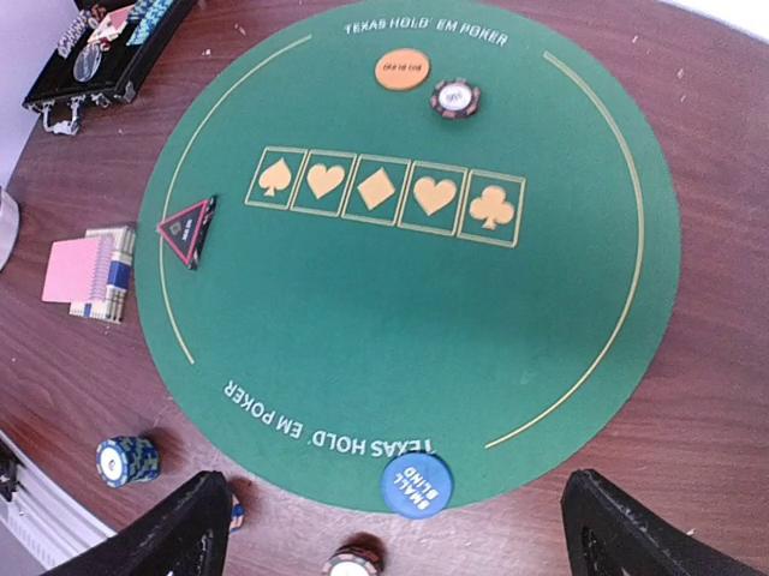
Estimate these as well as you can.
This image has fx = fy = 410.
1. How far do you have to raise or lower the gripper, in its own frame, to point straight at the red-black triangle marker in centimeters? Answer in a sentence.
That's 0.1cm up, gripper frame.
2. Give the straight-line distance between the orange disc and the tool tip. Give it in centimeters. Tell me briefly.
approx 35.2cm
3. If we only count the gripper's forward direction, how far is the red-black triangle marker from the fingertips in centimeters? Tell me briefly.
Around 25.2cm to go.
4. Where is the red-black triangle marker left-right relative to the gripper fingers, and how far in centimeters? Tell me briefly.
Should be 18.4cm left.
